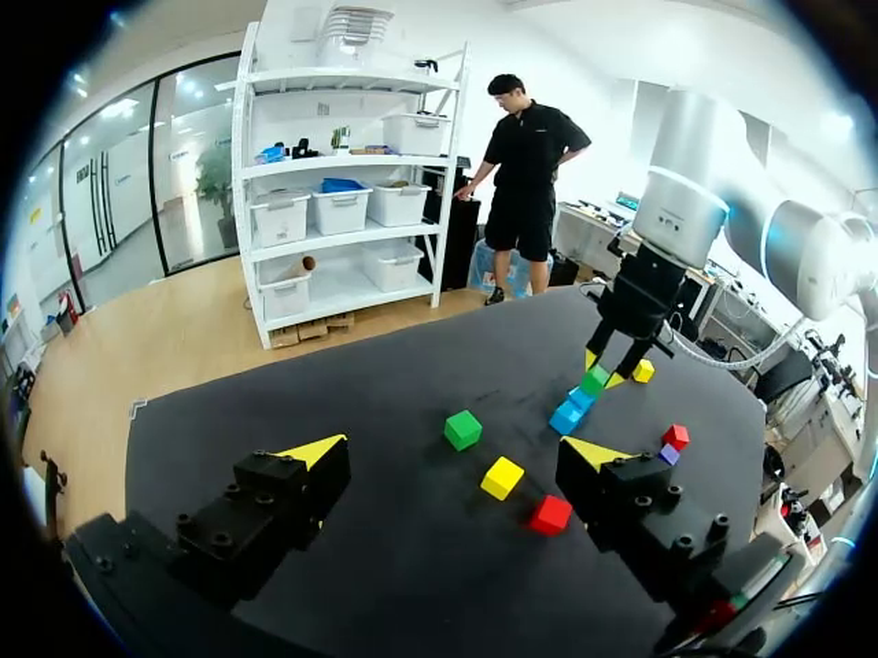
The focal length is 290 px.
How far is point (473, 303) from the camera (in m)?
2.01
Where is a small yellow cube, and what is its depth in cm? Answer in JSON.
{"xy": [645, 370], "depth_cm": 43.3}
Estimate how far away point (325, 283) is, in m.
1.65
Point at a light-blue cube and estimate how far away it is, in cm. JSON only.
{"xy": [568, 414], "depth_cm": 33.5}
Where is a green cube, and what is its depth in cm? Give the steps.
Position in the image: (461, 428)
Edges: (447, 438), (479, 422)
Apparent size = sqrt((479 - 447)^2 + (438 - 422)^2) = 36 px
Physical size ≈ 4.0 cm
Distance = focal length * physical size / apparent size = 290 * 4.0 / 36 = 32.2 cm
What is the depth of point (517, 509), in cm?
25.6
